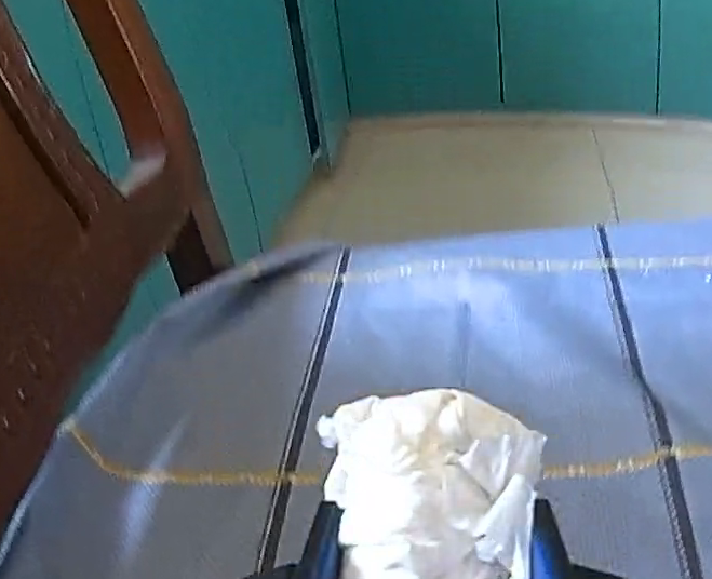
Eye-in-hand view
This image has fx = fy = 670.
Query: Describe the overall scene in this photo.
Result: A crumpled white wad sits at the bottom of the view, between dark gripper fingers, above a shiny grey-blue covered surface with dark and yellow lines. A brown wooden chair stands on the left. Behind it are teal green panelled walls and a beige floor.
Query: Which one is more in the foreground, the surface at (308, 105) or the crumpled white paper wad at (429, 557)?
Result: crumpled white paper wad at (429, 557)
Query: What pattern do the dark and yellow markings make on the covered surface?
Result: A grid of crossing lines
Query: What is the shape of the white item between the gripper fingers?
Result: It is an irregular, crumpled lump with uneven edges.
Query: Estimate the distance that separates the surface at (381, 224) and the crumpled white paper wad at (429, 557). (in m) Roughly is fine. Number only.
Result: 1.32
